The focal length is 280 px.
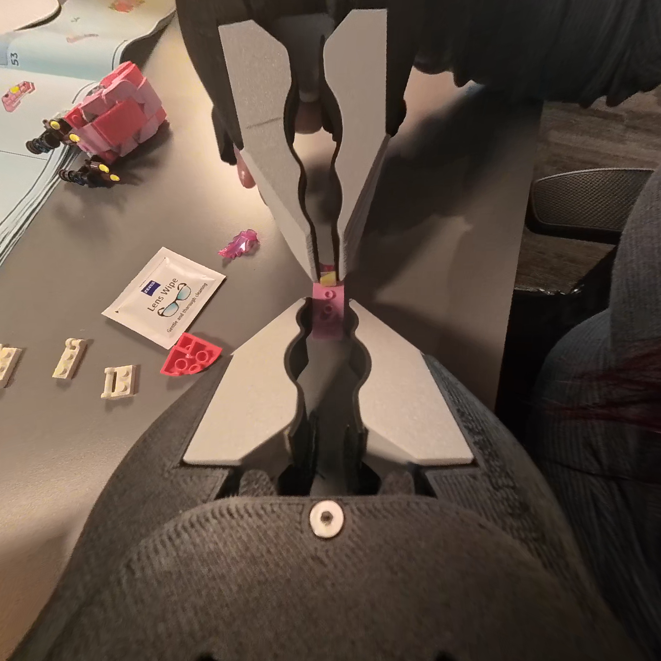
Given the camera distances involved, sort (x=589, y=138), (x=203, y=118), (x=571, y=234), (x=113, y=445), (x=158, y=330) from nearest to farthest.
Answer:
(x=113, y=445) → (x=158, y=330) → (x=203, y=118) → (x=571, y=234) → (x=589, y=138)

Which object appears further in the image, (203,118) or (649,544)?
(203,118)

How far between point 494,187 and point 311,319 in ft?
0.572

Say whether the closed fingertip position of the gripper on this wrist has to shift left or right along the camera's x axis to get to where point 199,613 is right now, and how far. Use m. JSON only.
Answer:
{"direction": "left", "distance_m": 0.019}

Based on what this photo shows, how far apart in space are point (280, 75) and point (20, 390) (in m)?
0.203

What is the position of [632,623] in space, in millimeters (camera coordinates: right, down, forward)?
(139, 135, 128)

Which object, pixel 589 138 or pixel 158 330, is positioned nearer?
pixel 158 330

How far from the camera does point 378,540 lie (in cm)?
4.7

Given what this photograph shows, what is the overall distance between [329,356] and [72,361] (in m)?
0.141

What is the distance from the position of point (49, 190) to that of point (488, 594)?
31.3 centimetres

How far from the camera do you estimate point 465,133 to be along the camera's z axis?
0.221m

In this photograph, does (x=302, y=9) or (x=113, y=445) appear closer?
(x=302, y=9)

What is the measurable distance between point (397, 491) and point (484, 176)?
0.753 feet

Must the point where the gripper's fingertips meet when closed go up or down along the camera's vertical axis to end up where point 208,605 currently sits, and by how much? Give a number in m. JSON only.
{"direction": "down", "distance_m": 0.055}

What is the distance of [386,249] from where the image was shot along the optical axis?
7.17 inches

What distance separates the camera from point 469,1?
0.166m

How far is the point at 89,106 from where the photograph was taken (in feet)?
0.597

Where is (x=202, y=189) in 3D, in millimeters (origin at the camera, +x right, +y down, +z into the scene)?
(-93, -102, 202)

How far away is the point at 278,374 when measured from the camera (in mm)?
87

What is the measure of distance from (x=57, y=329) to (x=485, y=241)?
0.886ft

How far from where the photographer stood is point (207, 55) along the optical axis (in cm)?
10.6

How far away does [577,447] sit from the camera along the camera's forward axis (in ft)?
0.545

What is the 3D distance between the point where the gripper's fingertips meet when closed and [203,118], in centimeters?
20.7

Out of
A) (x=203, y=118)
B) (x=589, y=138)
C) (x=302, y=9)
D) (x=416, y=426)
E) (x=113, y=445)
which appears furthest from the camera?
(x=589, y=138)

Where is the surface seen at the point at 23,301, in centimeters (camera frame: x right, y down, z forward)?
(-18.8, -1.8, 17.0)

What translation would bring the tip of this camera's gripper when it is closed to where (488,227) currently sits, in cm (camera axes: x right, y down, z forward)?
(10.6, -5.4, 3.5)

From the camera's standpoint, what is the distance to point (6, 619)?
116 millimetres
